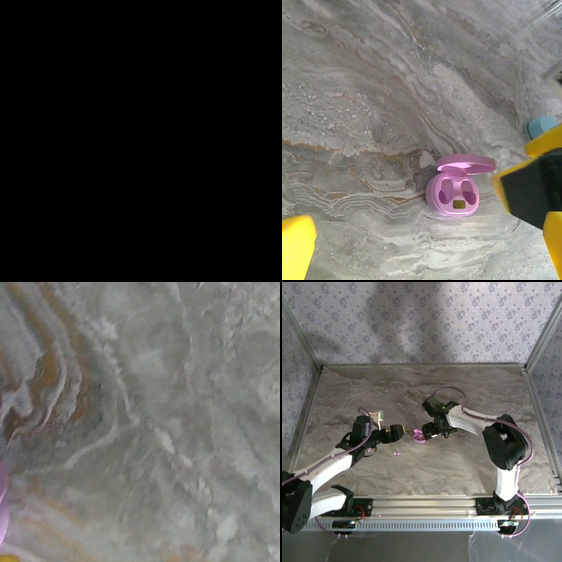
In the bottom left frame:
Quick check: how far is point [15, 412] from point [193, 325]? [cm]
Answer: 5.5 centimetres
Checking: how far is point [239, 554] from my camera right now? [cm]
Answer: 12.0 centimetres
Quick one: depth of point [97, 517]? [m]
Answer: 0.125 metres
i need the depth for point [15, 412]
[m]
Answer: 0.121 metres
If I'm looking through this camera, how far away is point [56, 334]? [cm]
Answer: 11.4 centimetres
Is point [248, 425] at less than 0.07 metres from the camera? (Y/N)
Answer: N
